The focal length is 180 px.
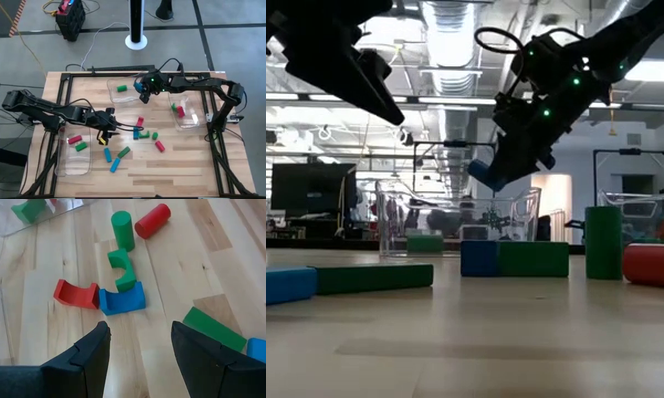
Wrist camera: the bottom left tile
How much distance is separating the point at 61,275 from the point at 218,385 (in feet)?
0.952

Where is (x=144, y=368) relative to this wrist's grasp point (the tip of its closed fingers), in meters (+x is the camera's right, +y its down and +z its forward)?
(0.009, 0.069, 0.119)

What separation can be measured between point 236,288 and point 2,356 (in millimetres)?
354

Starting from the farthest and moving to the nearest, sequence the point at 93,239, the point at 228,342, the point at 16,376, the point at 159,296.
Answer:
the point at 93,239 → the point at 159,296 → the point at 228,342 → the point at 16,376

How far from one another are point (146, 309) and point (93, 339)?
188 mm

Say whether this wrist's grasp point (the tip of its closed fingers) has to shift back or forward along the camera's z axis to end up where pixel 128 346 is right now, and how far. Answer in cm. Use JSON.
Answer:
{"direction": "forward", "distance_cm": 13.3}

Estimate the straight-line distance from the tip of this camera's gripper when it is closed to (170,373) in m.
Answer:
0.142

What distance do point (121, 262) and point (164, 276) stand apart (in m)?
0.069

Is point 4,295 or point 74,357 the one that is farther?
point 4,295

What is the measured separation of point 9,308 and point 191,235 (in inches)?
12.91

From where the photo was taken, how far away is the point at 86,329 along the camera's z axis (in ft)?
0.846

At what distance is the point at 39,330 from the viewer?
0.863 feet

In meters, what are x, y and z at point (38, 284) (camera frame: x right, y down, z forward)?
(-0.163, -0.024, 0.298)

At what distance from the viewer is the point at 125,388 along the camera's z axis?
22.1 centimetres

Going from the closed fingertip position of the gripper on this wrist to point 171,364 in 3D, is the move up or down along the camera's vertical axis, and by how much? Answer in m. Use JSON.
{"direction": "down", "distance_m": 0.064}

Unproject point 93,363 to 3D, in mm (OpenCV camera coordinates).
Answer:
(-15, 24, 66)

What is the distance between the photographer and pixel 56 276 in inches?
11.84

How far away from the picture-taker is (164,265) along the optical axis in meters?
0.290

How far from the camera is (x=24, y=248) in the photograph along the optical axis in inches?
13.23

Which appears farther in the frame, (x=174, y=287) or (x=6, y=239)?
(x=6, y=239)

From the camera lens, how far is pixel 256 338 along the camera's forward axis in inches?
8.70

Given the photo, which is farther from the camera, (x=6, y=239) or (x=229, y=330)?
(x=6, y=239)

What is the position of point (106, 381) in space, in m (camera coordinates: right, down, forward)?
(-0.034, 0.107, 0.226)

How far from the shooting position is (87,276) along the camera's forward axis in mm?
295

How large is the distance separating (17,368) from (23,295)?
0.305m

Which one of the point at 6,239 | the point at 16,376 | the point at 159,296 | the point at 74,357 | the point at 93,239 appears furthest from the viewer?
the point at 6,239

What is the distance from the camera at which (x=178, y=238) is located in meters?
0.309
